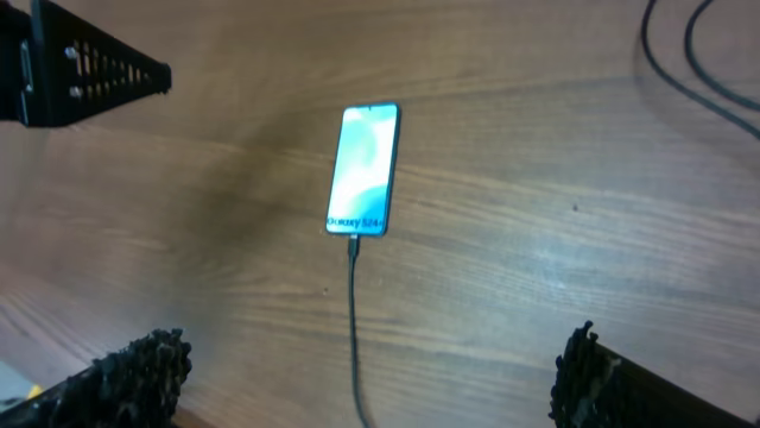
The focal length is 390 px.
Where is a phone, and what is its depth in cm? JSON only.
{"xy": [368, 142], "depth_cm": 45.3}
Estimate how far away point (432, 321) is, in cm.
38.1
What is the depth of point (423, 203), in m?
0.42
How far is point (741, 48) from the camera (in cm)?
33.3
